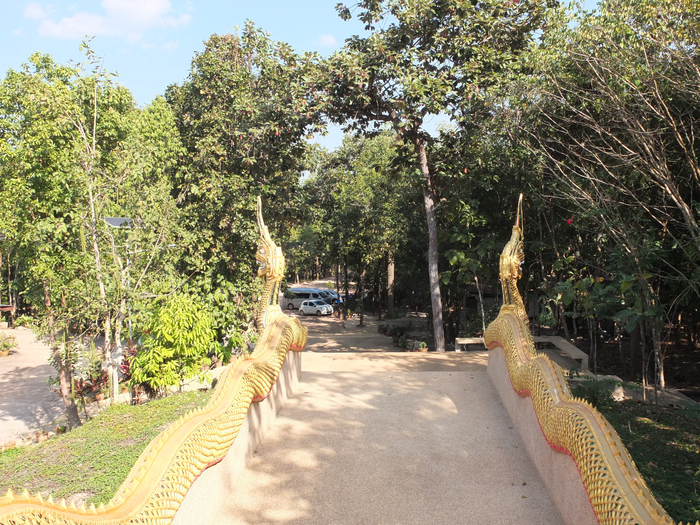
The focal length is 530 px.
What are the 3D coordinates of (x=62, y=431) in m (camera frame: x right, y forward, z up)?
(-5.36, 10.07, -3.16)

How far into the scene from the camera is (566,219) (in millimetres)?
10251

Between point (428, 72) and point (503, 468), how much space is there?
8909 millimetres

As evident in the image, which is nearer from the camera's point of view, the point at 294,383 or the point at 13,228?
the point at 294,383

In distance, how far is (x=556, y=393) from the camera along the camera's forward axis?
4423 mm

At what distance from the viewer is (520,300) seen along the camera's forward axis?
721 cm

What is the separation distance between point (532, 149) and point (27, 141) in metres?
8.82

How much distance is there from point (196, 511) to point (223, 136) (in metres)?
10.3

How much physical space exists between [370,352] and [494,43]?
7295mm

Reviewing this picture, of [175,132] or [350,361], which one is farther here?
[175,132]

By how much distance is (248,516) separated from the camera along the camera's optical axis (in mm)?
4129

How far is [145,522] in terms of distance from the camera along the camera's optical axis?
293 cm

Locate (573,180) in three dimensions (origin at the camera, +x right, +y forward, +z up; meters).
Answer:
(3.83, 8.98, 1.41)

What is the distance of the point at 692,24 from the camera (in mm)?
6805

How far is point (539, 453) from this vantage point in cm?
467

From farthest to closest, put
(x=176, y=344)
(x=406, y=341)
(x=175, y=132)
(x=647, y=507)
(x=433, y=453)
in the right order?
(x=406, y=341), (x=175, y=132), (x=176, y=344), (x=433, y=453), (x=647, y=507)

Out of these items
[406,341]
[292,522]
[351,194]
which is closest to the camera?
[292,522]

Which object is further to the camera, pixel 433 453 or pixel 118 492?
pixel 433 453

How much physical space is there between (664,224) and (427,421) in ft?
16.6

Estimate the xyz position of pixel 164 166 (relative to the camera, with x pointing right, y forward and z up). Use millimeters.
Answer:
(-4004, 11596, 2066)

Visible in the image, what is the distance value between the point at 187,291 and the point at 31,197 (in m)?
3.20

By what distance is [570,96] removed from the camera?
907 centimetres

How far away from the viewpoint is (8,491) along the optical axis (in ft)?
7.63
